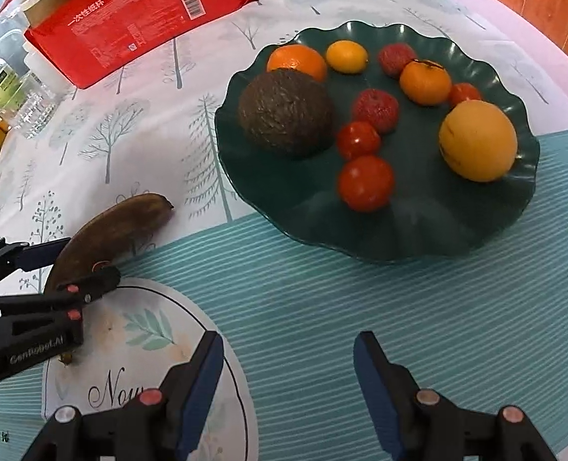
So how far away from us is the surface at (x=469, y=249) in this picture? Give it in centimeters.

13.9 cm

What depth would a depth sensor at the camera report for the surface at (x=238, y=47)? Give it in centimeters.

29.9 cm

Out of the surface at (x=247, y=115) and the surface at (x=404, y=252), which one is the farther away?

the surface at (x=247, y=115)

How far does the camera sit from the surface at (x=124, y=107)? Give it in centimeters.

29.7 cm

Find the distance between the surface at (x=146, y=384) and the camera. Give it in centimeters.

16.8 cm

For this image, determine the depth of the surface at (x=332, y=238). Give it in centimeters.

16.1 cm

